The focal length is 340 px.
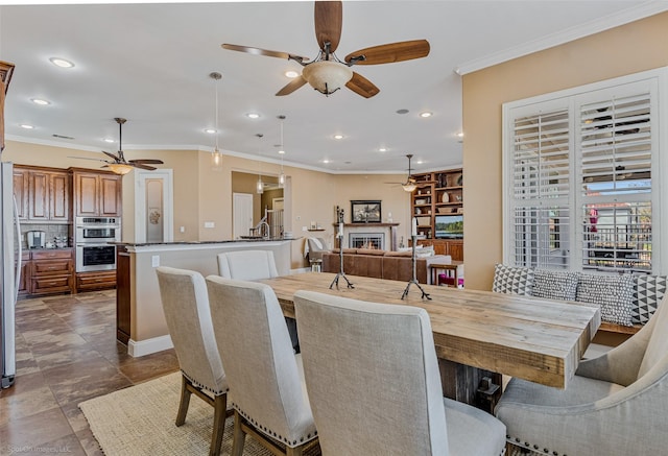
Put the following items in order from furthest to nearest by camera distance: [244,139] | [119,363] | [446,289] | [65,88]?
[244,139] > [65,88] > [119,363] > [446,289]

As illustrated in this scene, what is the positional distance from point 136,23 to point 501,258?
144 inches

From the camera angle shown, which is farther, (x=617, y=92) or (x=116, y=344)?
(x=116, y=344)

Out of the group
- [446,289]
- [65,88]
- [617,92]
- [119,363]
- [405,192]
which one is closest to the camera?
[446,289]

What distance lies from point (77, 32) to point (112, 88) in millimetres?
1203

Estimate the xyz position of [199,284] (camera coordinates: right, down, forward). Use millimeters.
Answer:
(-644, 271, 1622)

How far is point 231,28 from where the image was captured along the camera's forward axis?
2695 mm

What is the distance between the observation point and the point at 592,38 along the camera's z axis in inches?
105

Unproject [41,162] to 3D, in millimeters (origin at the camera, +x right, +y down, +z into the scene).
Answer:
(-5328, -1197, 6145)

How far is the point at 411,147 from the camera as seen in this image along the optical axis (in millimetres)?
7051

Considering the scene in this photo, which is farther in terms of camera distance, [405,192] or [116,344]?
[405,192]

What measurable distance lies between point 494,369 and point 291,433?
30.8 inches

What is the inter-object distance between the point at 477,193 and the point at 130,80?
384cm

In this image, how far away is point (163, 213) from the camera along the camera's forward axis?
654 cm

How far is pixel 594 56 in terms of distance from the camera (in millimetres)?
2680

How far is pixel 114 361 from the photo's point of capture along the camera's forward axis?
3166mm

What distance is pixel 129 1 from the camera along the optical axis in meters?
2.36

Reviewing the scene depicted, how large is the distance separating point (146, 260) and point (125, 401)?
1380 mm

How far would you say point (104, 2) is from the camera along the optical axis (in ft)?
7.86

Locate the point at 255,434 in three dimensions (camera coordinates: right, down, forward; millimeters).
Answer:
(-351, 919, 1502)

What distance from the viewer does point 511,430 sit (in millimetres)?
1276

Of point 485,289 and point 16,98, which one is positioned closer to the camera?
point 485,289

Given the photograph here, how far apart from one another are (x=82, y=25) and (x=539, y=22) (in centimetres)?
356
